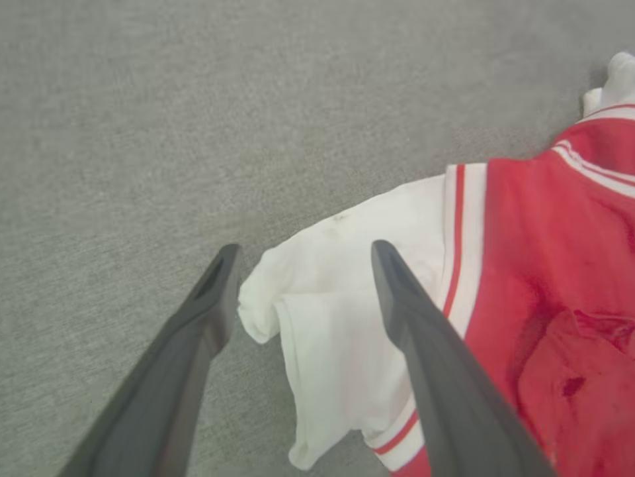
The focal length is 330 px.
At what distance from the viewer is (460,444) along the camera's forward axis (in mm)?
55

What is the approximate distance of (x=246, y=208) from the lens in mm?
168

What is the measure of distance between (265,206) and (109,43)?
0.462ft

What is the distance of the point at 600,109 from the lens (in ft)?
0.70

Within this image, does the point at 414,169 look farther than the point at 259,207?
Yes

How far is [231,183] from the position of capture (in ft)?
0.56

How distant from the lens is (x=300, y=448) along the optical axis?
0.439 ft

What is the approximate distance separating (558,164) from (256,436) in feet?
0.63

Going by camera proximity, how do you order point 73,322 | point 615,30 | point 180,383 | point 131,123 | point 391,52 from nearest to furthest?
point 180,383 < point 73,322 < point 131,123 < point 391,52 < point 615,30

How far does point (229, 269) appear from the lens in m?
0.09

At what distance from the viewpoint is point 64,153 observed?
0.536 feet

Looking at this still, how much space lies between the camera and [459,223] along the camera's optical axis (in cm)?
16.2

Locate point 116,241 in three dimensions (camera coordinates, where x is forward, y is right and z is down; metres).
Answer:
(0.155, -0.096, 0.001)

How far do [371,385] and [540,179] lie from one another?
4.81 inches

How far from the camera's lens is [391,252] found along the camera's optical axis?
0.10m

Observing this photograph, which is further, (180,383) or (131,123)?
(131,123)

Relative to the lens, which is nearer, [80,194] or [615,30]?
[80,194]

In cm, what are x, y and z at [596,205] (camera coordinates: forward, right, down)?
(15.2, 13.7, -1.6)

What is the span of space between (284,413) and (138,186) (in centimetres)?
13.1

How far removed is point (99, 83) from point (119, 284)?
117mm

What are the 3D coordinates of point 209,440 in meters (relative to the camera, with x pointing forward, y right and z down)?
(0.143, -0.048, 0.088)

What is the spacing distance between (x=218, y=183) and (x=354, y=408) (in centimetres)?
12.5

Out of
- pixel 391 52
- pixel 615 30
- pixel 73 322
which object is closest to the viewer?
pixel 73 322
